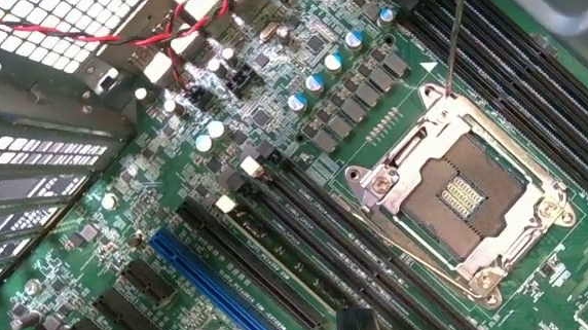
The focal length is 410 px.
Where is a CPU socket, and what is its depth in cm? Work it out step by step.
Position in the image: (457, 184)
Opposite edges: (398, 143), (523, 255)
Apparent span = √((523 − 398)² + (255 − 143)²) = 168 px
Real span ≈ 8.4 cm
Distance = focal length × real span ÷ apparent span = 410 × 8.4 ÷ 168 = 20.5 cm
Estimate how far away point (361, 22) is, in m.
0.206
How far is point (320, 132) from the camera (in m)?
0.200
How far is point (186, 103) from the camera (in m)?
0.206
